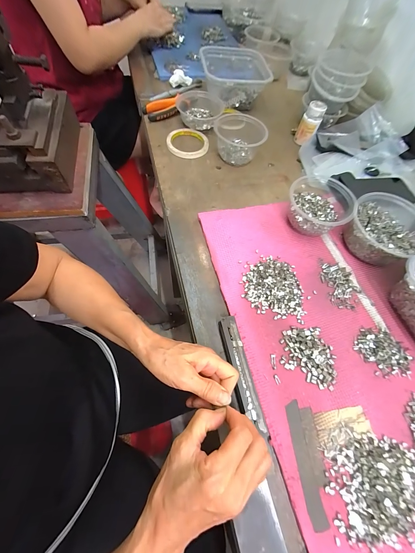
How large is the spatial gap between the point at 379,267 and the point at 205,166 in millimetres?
406

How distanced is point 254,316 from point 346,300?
16.3 centimetres

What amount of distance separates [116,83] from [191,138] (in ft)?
1.430

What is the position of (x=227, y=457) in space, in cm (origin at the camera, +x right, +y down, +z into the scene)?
(1.7, 15.5, 19.2)

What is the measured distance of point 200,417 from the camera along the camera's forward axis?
226 millimetres

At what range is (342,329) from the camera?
34.9 centimetres

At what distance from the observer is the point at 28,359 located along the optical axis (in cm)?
22.0

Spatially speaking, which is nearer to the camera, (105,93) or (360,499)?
(360,499)

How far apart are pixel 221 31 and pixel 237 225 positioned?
825 mm

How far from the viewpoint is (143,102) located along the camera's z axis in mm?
574

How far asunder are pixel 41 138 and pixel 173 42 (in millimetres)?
594

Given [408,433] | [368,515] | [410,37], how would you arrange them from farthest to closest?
[410,37], [408,433], [368,515]

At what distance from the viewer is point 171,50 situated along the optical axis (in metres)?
0.707

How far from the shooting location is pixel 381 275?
0.409 metres

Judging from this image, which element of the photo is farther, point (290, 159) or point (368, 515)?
point (290, 159)

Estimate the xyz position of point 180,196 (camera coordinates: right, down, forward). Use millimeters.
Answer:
(-55, -163, 454)

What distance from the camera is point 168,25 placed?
675mm

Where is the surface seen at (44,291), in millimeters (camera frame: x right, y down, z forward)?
(-235, 22, 321)

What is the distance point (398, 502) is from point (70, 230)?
2.281ft

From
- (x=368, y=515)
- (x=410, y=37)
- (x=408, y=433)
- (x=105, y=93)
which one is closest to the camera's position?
(x=368, y=515)

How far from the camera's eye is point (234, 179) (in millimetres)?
493

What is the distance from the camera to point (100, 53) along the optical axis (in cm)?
60.3

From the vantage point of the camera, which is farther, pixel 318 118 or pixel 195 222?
pixel 318 118
